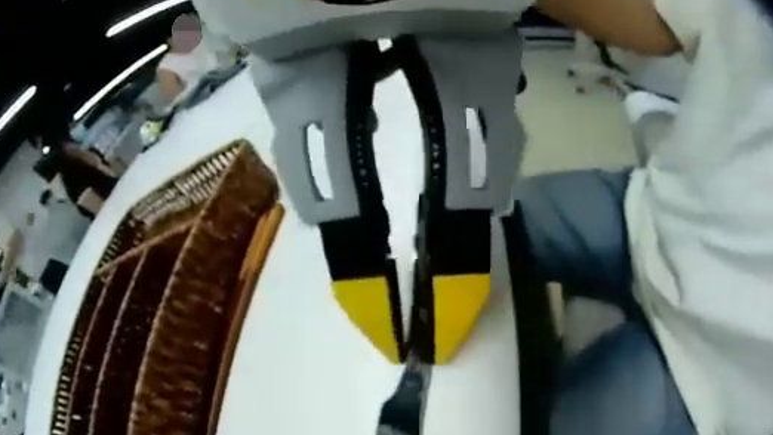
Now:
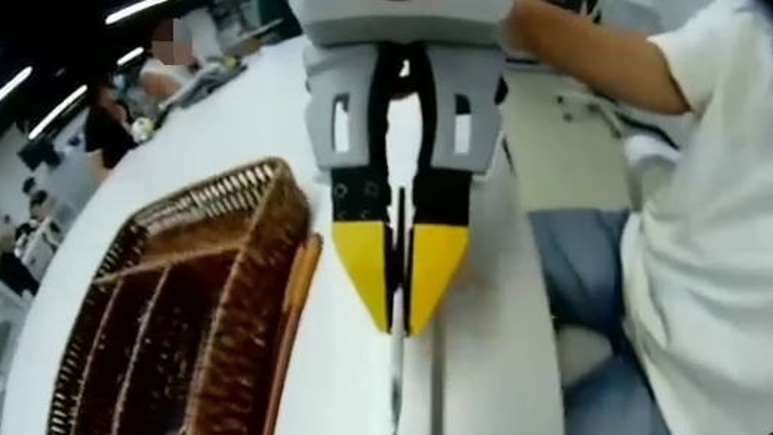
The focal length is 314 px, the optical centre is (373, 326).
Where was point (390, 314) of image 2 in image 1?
moved
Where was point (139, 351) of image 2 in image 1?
moved
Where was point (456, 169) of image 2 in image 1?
moved
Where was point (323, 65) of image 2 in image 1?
moved
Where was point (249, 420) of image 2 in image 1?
moved
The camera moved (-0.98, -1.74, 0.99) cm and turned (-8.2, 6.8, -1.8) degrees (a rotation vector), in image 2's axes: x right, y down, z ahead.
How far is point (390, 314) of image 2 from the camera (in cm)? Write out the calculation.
Same point in image 1: it moved, so can't triangulate
Depth ≈ 12.8 cm
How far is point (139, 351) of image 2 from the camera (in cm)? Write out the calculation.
Same point in image 1: it moved, so can't triangulate
Depth ≈ 14.2 cm
